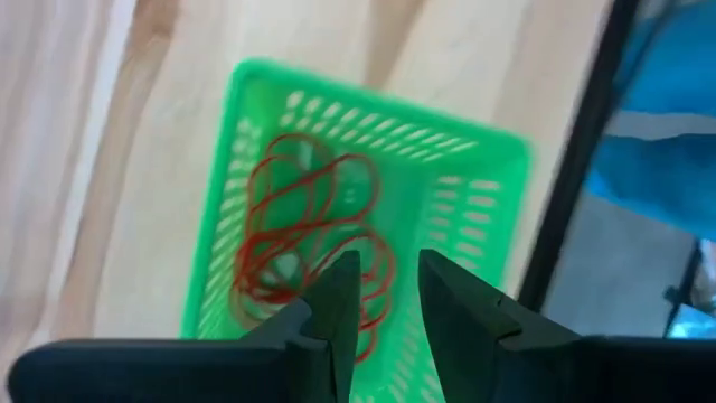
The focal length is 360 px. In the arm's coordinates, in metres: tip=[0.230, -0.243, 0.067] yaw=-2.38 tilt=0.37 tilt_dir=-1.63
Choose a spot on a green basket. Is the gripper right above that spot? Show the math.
Green basket: at (337, 213)
Spot straight below the gripper: (341, 228)
Offset right in the image ~ -0.002 m
Offset up in the image ~ 0.008 m
Image right, in the arm's axes = (cos(yaw), sin(yaw)) = (cos(-2.38), sin(-2.38)) = (-0.724, -0.690)
Image up, in the arm's axes = (-sin(yaw), cos(yaw)) = (0.690, -0.724)
Move = offset right * image right + offset up * image up = -0.002 * (-0.724, -0.690) + 0.008 * (0.690, -0.724) = (0.007, -0.004) m
Target = tip + move = (0.230, -0.243) + (0.007, -0.004) = (0.237, -0.247) m
Distance to move = sqrt(0.007**2 + (-0.004)**2) = 0.008 m
Lined up (within 0.02 m)? 0.008 < 0.02, so yes
